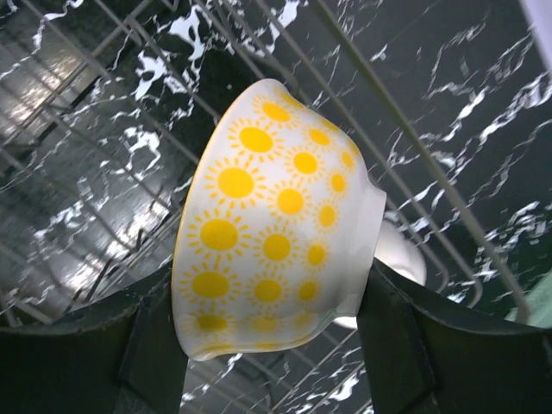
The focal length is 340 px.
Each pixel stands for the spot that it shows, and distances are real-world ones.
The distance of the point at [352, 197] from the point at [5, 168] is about 248 mm.
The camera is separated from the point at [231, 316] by 105 mm.
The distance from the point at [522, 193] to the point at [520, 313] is 143 mm.
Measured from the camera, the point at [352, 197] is 110 mm away.
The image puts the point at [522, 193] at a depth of 346 mm.
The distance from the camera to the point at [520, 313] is 383 mm.
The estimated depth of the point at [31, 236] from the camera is 249 mm.
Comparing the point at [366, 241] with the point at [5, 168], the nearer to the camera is the point at [366, 241].
